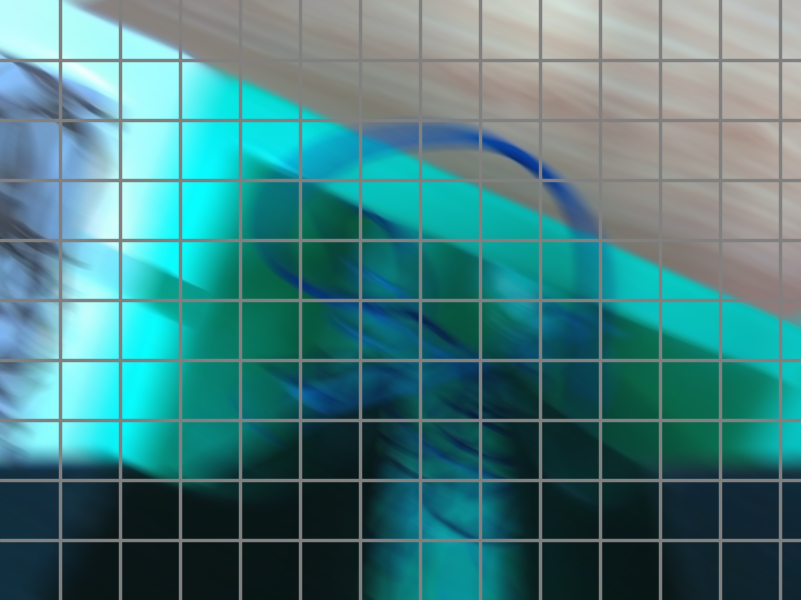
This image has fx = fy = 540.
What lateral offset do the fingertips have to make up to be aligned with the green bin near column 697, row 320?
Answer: right: 4.6 centimetres
